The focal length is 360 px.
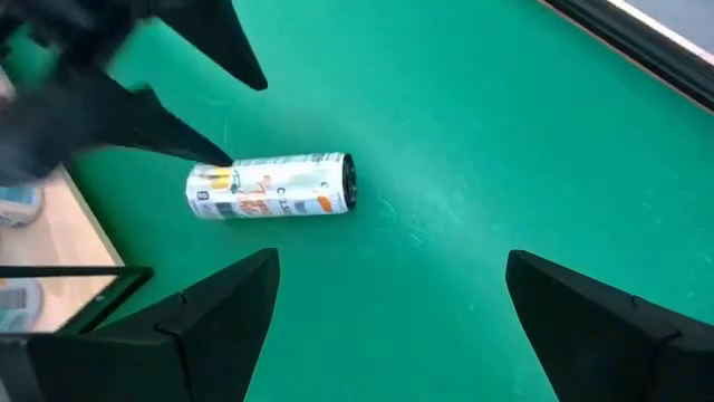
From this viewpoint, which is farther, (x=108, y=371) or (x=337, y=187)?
(x=337, y=187)

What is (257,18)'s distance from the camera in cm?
43.4

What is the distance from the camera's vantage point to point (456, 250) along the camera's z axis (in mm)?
327

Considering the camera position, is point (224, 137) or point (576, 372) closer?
point (576, 372)

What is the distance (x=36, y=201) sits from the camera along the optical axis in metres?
0.368

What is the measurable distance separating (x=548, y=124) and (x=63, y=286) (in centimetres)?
49.4

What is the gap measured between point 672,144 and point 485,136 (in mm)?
155

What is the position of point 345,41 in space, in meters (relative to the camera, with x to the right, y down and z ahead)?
(-0.018, -0.179, 0.402)

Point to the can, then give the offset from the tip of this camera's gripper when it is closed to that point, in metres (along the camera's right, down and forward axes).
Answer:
(273, 183), offset (-0.087, -0.035, 0.204)

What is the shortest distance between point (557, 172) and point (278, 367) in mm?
313

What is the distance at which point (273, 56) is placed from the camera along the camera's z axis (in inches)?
16.39

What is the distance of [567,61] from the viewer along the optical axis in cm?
34.6

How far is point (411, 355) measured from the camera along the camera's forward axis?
31.4cm

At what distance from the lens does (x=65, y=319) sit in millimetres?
343

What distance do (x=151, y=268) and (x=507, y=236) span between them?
36.1 centimetres

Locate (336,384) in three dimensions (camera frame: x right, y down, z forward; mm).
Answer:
(-23, 163, 321)

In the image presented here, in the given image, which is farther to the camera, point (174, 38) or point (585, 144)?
point (174, 38)

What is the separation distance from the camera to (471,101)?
0.357m
